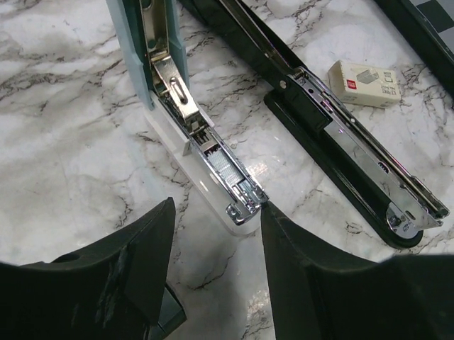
Query: Is the white stapler at pixel (190, 175) on the left or right of the gripper as seen in the photo?
Result: Left
Query: Is the small staple box at pixel (363, 83) on the left or right of the gripper as seen in the photo?
Result: Right
Query: tcp to the white stapler at pixel (190, 175) along the approach axis, how far
Use m.
Result: 0.029 m
Query: how far ahead along the gripper direction is the small staple box at pixel (363, 83)
Use m.
Result: 0.117 m
